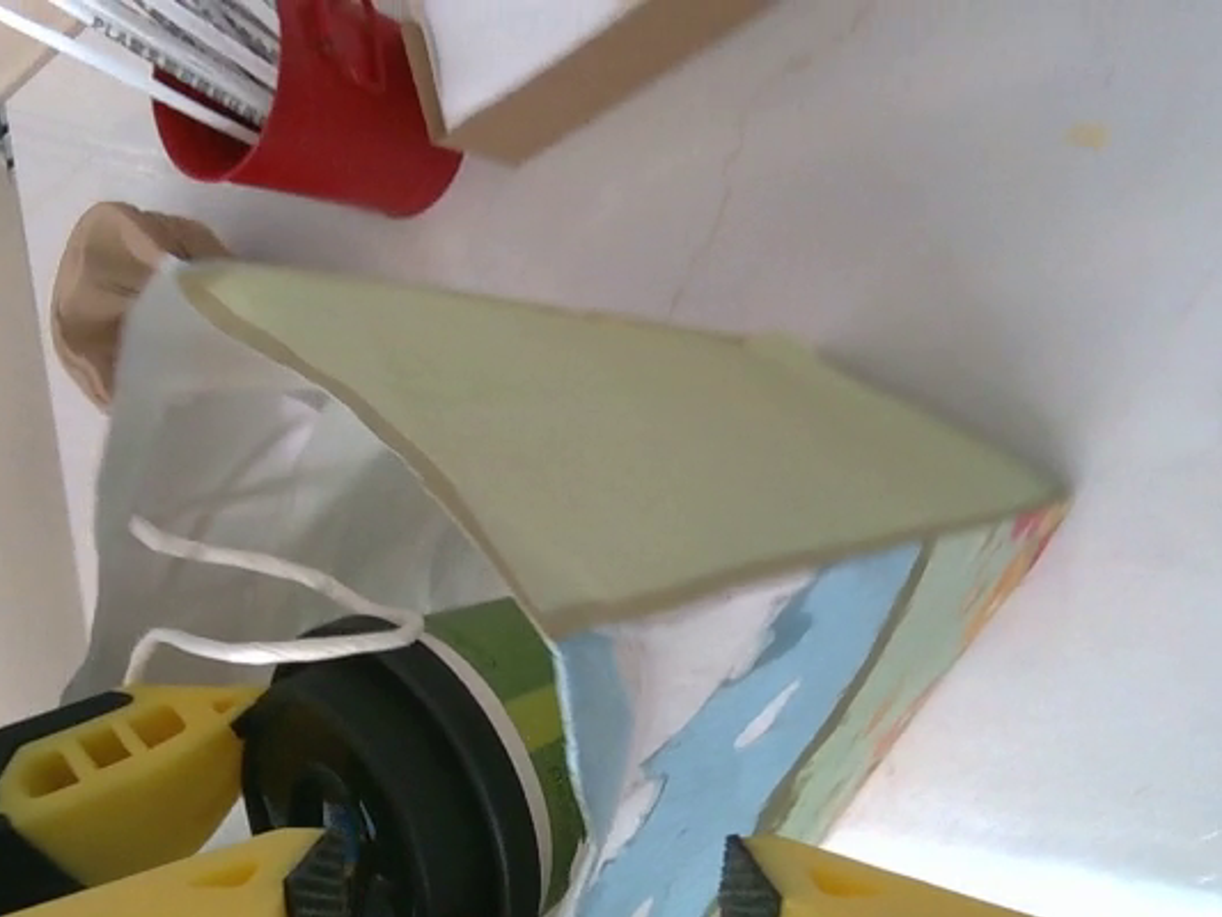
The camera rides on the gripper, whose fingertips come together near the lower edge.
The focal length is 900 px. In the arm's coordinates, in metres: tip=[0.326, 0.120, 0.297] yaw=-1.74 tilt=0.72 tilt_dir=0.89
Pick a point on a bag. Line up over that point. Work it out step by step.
Bag: at (750, 551)
Where the gripper would land: (1001, 570)
Gap right in the picture ~ -0.010 m
Gap up in the picture ~ 0.025 m
Picture right, in the arm's axes = (cos(yaw), sin(yaw)) = (cos(-1.74), sin(-1.74)) = (-0.168, -0.986)
Picture up, in the arm's axes = (-sin(yaw), cos(yaw)) = (0.986, -0.168)
Move = gap right * picture right + gap up * picture up = -0.010 * (-0.168, -0.986) + 0.025 * (0.986, -0.168) = (0.026, 0.006) m
Goal = tip + move = (0.326, 0.120) + (0.026, 0.006) = (0.352, 0.126) m
Length of the move = sqrt(0.026**2 + 0.006**2) = 0.027 m
Already lined up (within 0.02 m)? 0.027 >= 0.02, so no
